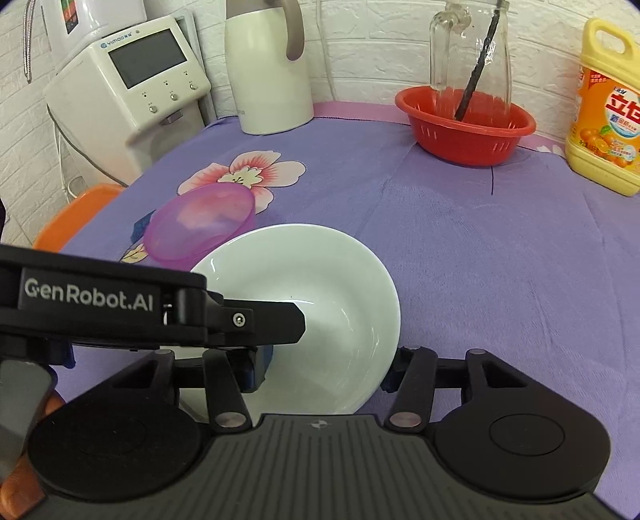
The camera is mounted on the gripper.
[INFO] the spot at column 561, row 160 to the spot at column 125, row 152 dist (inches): 30.2
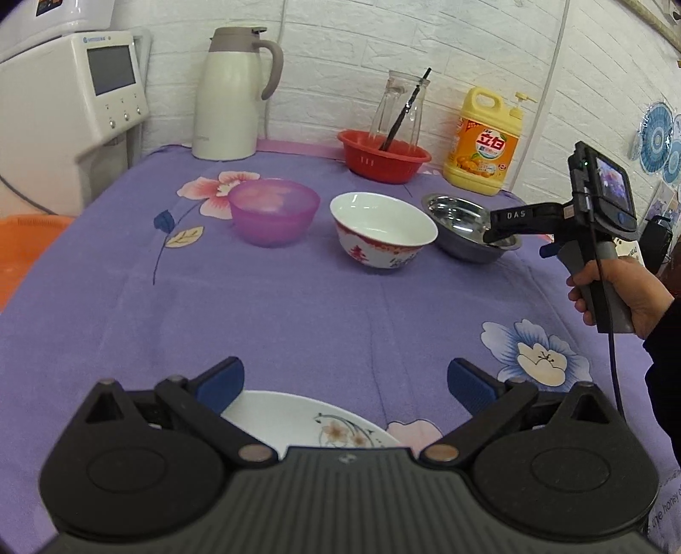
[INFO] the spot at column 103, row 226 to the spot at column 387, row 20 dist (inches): 25.3
